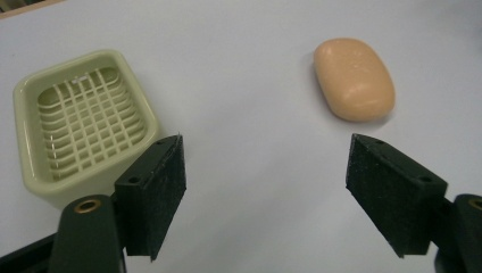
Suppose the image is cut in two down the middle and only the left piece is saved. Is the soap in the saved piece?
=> no
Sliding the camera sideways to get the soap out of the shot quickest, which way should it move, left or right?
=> left
